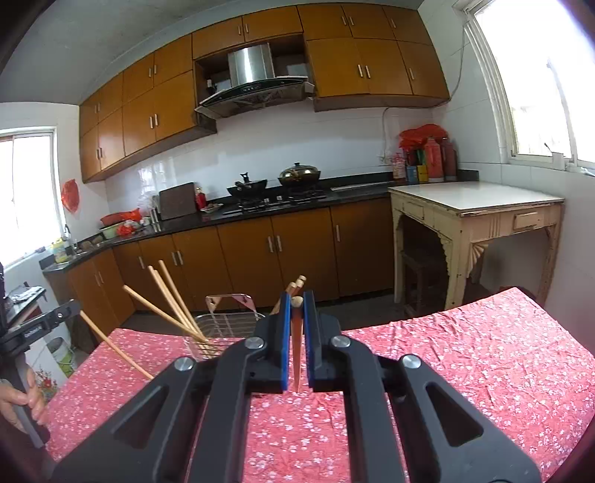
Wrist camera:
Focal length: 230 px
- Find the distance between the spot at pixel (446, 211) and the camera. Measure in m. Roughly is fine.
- Maybe 0.7 m.
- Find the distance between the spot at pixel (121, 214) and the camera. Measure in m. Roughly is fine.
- Maybe 1.8 m.
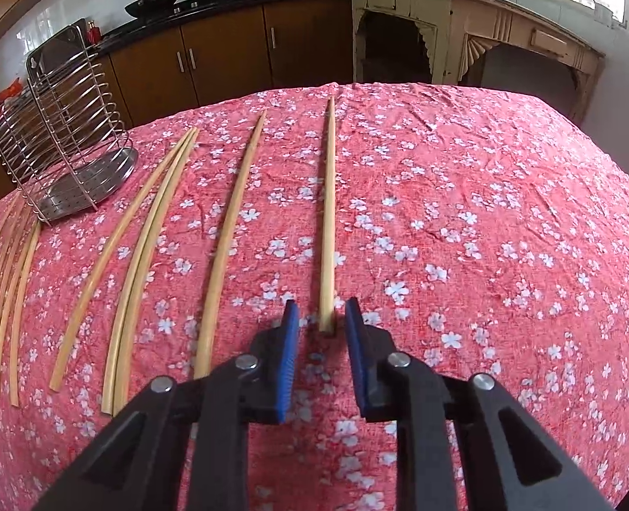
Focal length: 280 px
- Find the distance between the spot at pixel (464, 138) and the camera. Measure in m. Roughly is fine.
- Maybe 0.2 m.
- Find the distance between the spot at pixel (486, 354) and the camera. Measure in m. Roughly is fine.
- Maybe 0.1 m.
